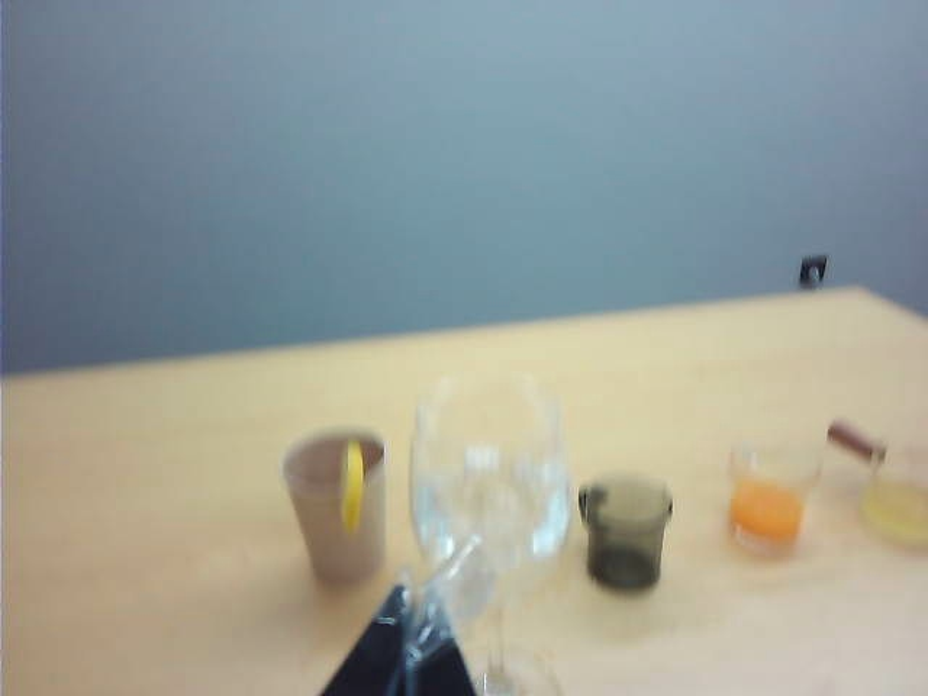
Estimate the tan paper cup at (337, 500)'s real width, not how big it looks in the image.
6.0 cm
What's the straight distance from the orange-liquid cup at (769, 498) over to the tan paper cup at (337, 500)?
30.4 cm
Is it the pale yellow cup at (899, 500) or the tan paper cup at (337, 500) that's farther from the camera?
the pale yellow cup
